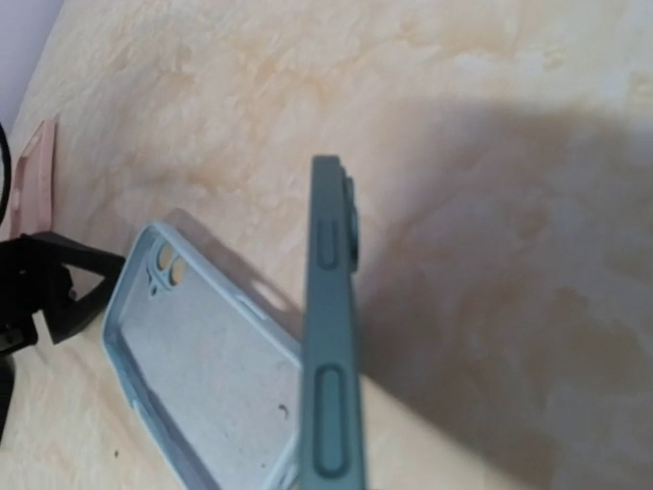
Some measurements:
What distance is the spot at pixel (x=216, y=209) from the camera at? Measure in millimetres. Along the camera's viewing axis, the spot at pixel (x=216, y=209) is 240 millimetres out.
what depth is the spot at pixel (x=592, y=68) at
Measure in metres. The z-distance from the camera to the spot at pixel (x=592, y=68) is 0.136 metres.
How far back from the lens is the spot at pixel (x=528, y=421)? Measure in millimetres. Seen from the camera, the spot at pixel (x=528, y=421) lies at a depth of 125 millimetres.
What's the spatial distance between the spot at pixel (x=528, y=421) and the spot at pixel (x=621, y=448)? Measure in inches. The 3D distance between the spot at pixel (x=528, y=421) and the spot at pixel (x=621, y=448) comes to 1.0 inches.
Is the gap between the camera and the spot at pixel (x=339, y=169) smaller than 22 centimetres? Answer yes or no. Yes.
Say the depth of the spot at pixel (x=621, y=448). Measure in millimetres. Looking through the camera, the spot at pixel (x=621, y=448) is about 108 millimetres away.
